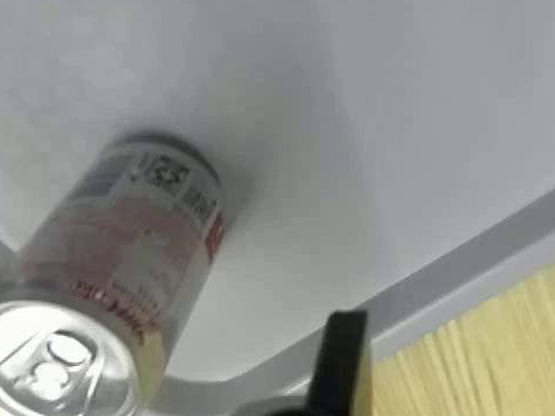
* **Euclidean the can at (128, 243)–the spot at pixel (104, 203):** 2.2 centimeters
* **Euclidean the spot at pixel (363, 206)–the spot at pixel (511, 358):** 9.9 centimeters
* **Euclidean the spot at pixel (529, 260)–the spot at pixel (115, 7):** 17.6 centimeters
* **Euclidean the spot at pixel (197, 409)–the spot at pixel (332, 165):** 13.3 centimeters
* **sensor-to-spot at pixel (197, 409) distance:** 38.6 centimeters
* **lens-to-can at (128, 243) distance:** 27.5 centimeters
